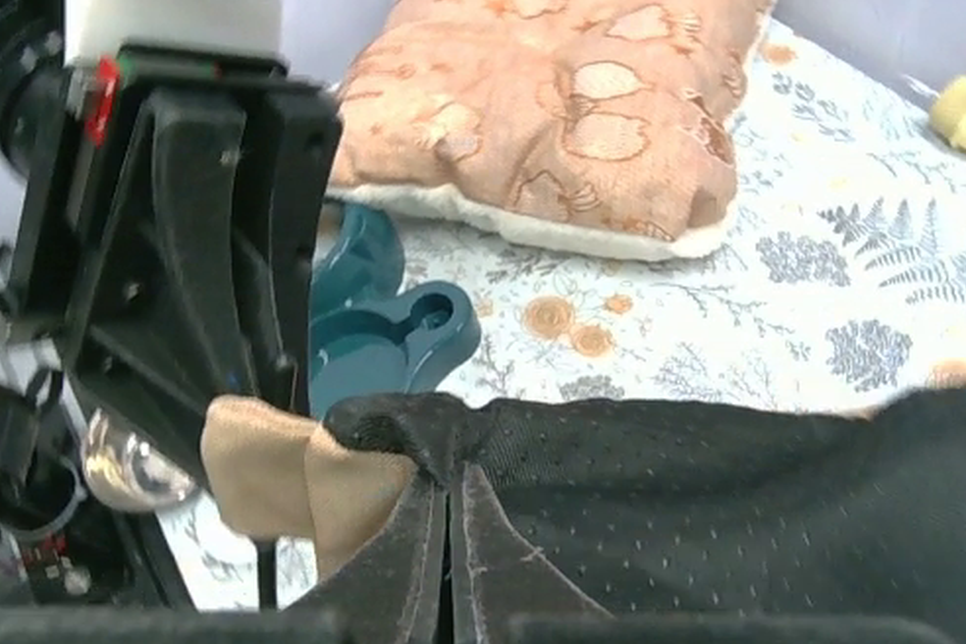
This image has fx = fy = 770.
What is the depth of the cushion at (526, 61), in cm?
62.1
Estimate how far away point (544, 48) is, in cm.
63.5
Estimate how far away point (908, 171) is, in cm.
61.2
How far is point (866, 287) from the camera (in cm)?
56.8
